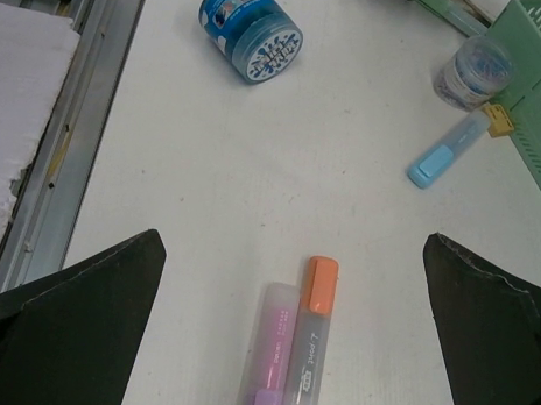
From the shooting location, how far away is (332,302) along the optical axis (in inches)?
13.13

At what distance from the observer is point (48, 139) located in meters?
0.37

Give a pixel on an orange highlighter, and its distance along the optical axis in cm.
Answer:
[311,339], 32.0 cm

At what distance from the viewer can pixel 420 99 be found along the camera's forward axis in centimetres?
45.1

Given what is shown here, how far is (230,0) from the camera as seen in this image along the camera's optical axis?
37.9 cm

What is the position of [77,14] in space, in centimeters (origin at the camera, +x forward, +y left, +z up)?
(42.6, 17.5, 17.1)

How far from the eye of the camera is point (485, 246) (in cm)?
39.1

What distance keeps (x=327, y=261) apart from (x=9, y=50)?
1.026ft

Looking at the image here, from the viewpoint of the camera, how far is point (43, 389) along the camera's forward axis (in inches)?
3.59

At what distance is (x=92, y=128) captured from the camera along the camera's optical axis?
1.255ft

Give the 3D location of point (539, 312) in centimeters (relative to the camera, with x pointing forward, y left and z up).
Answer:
(8.1, -5.0, -2.1)

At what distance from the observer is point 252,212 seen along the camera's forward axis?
36.7 centimetres

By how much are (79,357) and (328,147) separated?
32.7 centimetres

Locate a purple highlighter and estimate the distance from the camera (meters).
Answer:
[265, 375], 0.305 meters

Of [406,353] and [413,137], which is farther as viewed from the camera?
[413,137]

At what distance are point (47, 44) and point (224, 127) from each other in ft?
0.55

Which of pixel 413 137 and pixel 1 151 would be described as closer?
pixel 1 151

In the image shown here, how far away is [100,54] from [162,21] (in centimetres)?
6.5

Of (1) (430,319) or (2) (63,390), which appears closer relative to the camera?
(2) (63,390)
